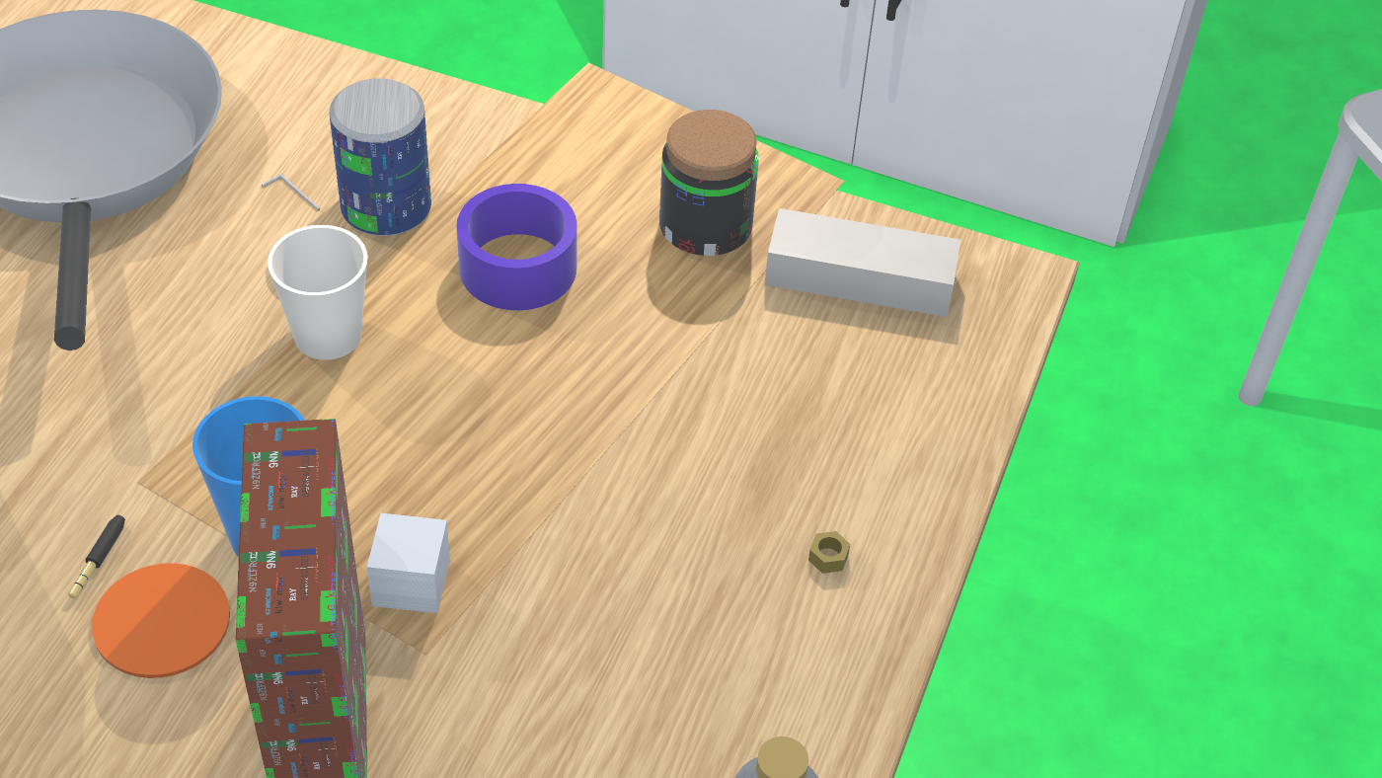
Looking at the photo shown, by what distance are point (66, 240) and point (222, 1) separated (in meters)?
1.41

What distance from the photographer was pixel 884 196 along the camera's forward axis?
266.4cm

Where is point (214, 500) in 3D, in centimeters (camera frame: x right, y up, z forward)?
(-32.3, -7.5, 136.3)

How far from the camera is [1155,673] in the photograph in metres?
2.19

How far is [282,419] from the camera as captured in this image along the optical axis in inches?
54.35

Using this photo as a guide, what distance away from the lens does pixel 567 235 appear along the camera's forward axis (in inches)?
62.01

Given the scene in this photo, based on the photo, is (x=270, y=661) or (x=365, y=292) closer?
(x=270, y=661)

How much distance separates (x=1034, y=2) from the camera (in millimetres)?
2398

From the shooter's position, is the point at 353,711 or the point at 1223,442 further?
the point at 1223,442

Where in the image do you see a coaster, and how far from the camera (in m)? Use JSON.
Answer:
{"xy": [161, 620], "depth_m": 1.377}

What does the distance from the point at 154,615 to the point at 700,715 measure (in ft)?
1.25

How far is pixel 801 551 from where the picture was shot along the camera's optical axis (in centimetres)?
144.5

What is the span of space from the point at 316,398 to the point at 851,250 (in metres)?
0.43

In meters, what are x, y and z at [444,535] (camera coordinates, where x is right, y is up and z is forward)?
(-0.170, -0.101, 1.388)

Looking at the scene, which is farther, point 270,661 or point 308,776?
point 308,776

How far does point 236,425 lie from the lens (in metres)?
1.38

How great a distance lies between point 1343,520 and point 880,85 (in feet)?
2.58

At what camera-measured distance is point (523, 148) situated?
1709mm
